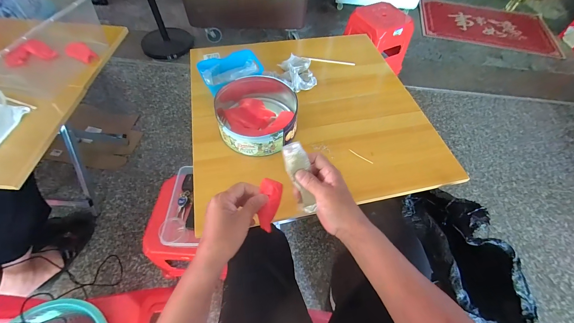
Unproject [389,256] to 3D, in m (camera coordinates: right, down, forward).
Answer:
(0.132, 0.122, 0.311)

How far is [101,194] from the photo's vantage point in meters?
1.03

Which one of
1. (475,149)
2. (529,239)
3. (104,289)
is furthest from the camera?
(475,149)

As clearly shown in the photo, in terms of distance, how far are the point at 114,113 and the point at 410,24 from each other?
5.426 feet

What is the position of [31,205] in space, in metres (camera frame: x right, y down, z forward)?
(-0.695, 0.118, 0.657)

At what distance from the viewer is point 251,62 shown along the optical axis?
0.66 m

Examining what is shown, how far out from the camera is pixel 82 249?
0.90 metres

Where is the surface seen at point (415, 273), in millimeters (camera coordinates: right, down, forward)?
(167, 146, 316)

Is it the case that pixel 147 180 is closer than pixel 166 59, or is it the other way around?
pixel 147 180

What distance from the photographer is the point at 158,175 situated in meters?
1.09

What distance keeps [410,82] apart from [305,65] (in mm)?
1069

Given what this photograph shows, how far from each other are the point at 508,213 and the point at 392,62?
0.97m

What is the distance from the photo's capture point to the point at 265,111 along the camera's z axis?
1.971 ft

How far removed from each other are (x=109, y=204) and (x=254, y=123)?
0.83 meters

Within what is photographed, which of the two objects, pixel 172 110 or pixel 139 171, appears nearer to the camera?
pixel 139 171

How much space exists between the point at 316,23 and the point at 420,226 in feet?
6.48

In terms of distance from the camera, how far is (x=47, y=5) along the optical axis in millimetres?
1181

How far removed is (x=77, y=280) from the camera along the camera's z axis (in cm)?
84.3

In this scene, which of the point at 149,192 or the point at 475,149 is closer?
the point at 149,192

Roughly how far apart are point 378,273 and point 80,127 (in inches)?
58.75

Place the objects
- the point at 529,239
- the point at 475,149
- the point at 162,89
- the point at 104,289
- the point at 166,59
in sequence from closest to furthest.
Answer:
the point at 104,289
the point at 529,239
the point at 475,149
the point at 162,89
the point at 166,59

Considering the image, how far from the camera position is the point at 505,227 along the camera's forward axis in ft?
3.38

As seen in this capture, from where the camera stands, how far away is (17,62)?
663 mm
